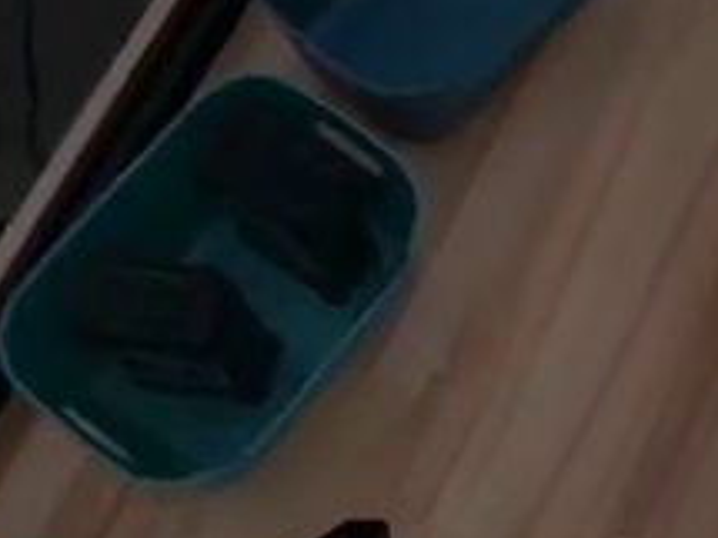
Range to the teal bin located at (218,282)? 39.5 cm
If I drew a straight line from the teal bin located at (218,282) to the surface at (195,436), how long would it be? 8.7 cm
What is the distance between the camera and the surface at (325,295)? 46.0 cm
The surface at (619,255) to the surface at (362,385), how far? 12.3 cm
